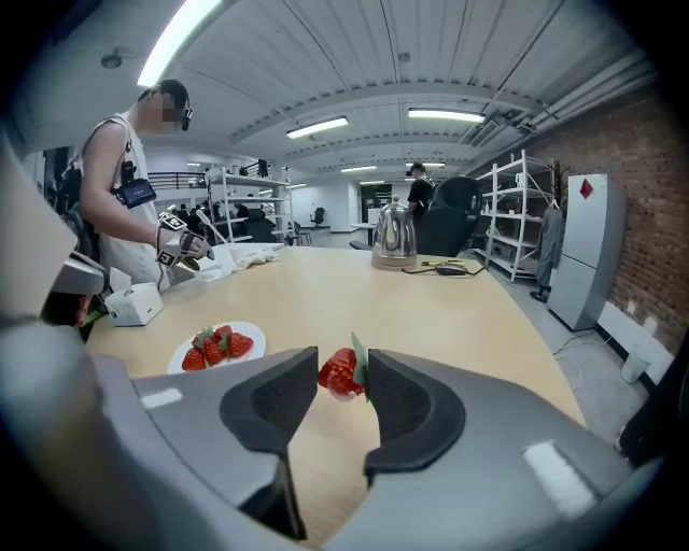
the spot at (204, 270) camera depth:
23 in.
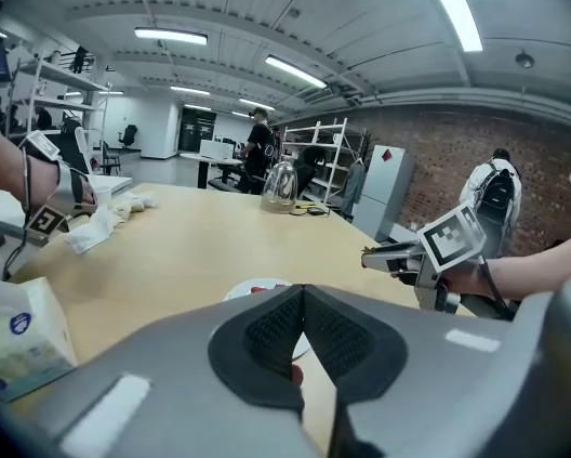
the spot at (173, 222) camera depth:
17 in.
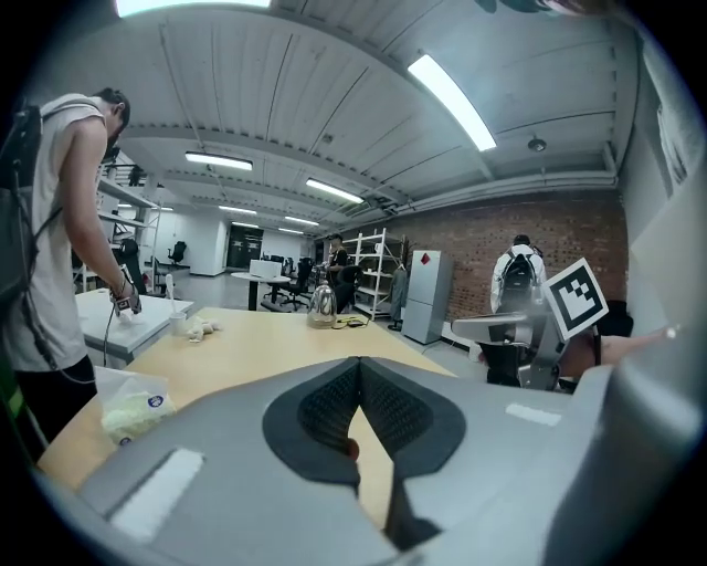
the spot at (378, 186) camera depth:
119 in.
